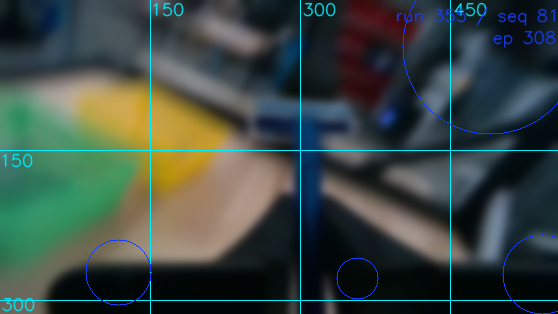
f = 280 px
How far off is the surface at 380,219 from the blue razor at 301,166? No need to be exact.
~39 cm
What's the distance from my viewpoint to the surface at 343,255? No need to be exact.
7 cm or so.
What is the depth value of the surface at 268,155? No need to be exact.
Somewhere near 47 cm.
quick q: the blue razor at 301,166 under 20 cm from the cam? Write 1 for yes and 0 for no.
1
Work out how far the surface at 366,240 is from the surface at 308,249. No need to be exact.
The distance is about 2 cm.
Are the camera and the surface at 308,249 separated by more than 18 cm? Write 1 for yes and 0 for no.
0
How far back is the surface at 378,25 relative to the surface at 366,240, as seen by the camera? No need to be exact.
214 cm farther.
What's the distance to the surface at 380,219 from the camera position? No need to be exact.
Around 45 cm.
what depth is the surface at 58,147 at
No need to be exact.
That's 28 cm.
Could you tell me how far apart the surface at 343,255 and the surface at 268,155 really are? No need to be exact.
About 41 cm apart.
